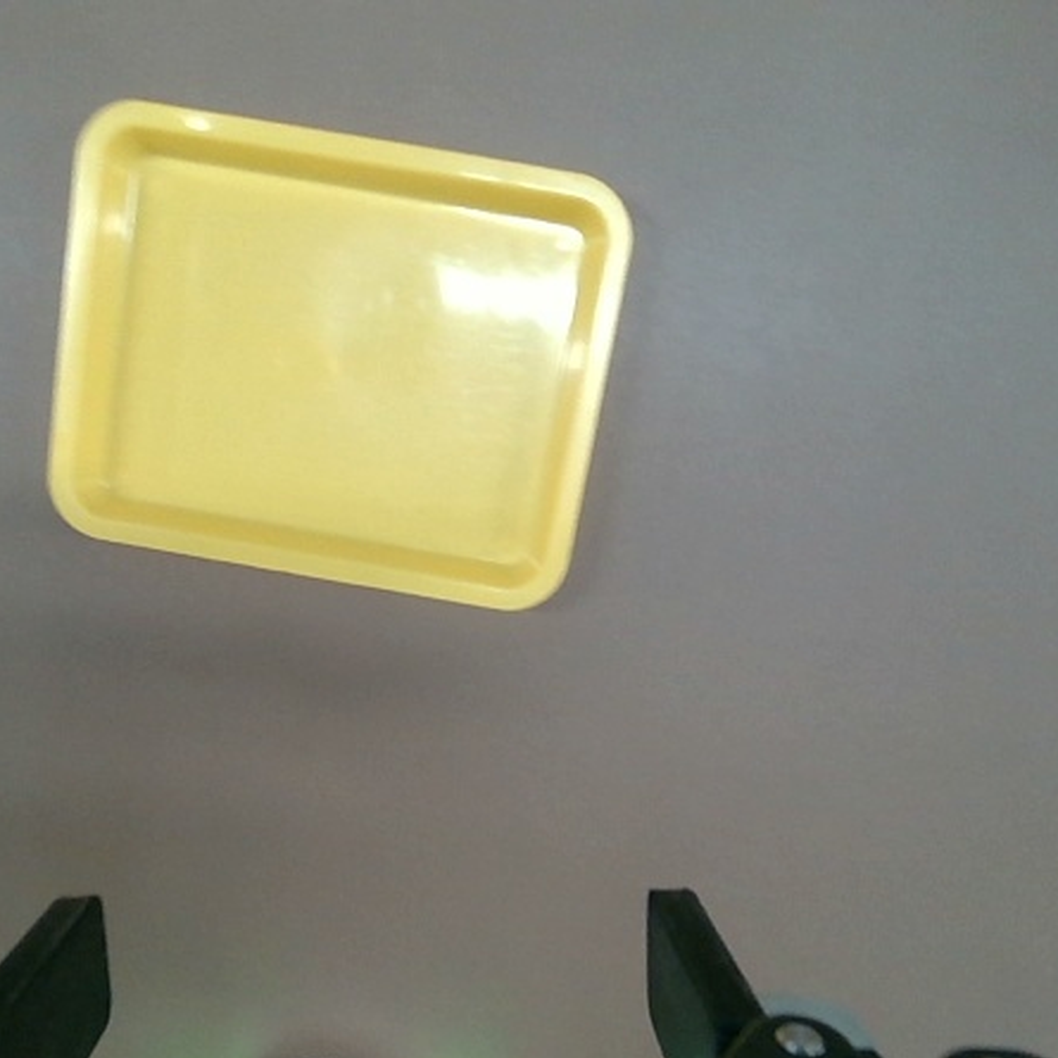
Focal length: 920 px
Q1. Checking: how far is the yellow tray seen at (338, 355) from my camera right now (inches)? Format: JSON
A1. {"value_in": 23.0}

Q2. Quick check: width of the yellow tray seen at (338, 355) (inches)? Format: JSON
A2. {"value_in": 13.2}

